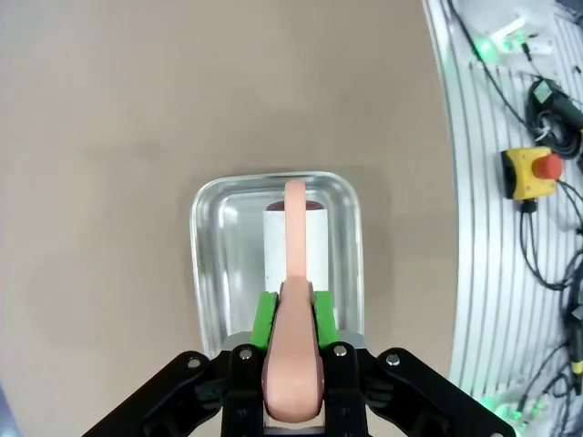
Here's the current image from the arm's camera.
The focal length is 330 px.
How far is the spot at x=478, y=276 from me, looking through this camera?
around 466 millimetres
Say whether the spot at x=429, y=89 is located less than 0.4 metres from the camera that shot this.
yes
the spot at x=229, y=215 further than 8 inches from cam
yes
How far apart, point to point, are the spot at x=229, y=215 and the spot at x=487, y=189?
around 407 millimetres
